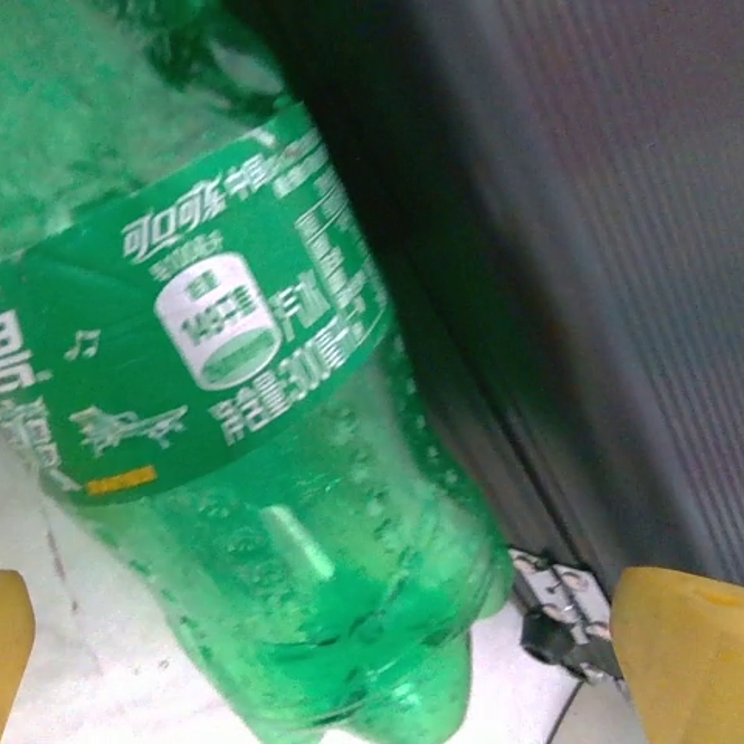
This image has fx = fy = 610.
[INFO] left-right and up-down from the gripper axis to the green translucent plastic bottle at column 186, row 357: left: 0.6 in and up: 1.8 in
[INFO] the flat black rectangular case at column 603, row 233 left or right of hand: right
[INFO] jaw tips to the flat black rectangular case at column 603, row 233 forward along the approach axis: 1.4 in
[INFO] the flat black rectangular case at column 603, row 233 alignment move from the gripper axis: right: 1.9 in and up: 1.9 in
